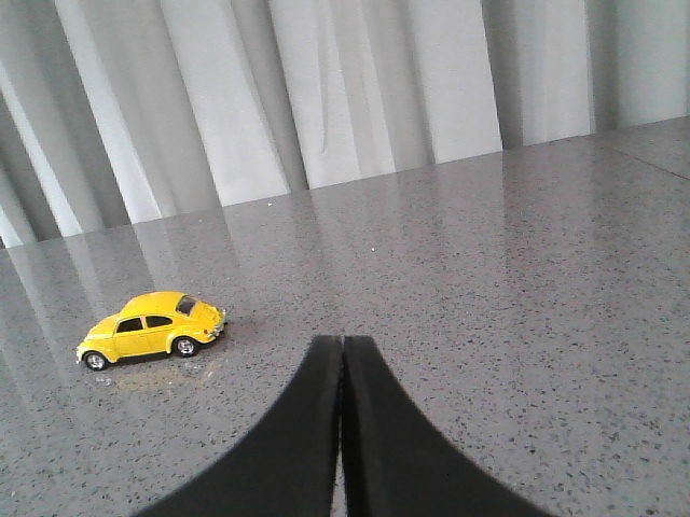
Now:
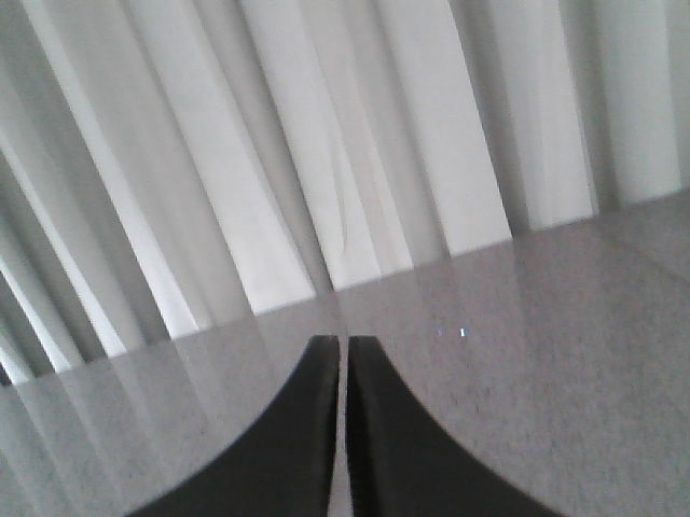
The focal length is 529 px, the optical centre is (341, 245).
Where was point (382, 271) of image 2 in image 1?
[361, 173]
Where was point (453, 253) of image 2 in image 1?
[439, 162]
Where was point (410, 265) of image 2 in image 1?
[392, 170]
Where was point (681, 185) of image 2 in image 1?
[685, 113]
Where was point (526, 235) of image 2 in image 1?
[518, 148]
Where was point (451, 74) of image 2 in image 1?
out of view
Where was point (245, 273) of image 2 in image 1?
[216, 162]
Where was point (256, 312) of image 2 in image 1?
[223, 203]
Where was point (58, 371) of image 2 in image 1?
[8, 246]
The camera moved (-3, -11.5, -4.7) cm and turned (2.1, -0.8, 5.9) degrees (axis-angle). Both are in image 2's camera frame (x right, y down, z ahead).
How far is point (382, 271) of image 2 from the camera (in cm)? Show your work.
Same point in image 1: (361, 173)
Lens distortion: small
With the camera's turn undone = (361, 173) rotated by (-2.1, 0.8, -5.9) degrees = (362, 191)
Parallax in y = 191 − 271 = -80 px
Pixels from centre = 191 − 245 = -54 px
Depth = (focal length × move down − pixels from centre × move ahead) ÷ parallax = (529 × (-11.5) − (-54) × (-4.7)) ÷ (-80) = (-6083.5 − 253.8) ÷ (-80) = -6337.3 ÷ (-80) = 79.2 cm
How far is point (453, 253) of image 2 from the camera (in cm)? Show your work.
Same point in image 1: (439, 162)
Lens distortion: small
With the camera's turn undone = (439, 162) rotated by (-2.1, 0.8, -5.9) degrees = (438, 172)
Parallax in y = 172 − 253 = -81 px
Pixels from centre = 172 − 245 = -73 px
Depth = (focal length × move down − pixels from centre × move ahead) ÷ parallax = (529 × (-11.5) − (-73) × (-4.7)) ÷ (-81) = (-6083.5 − 343.1) ÷ (-81) = -6426.6 ÷ (-81) = 79.3 cm
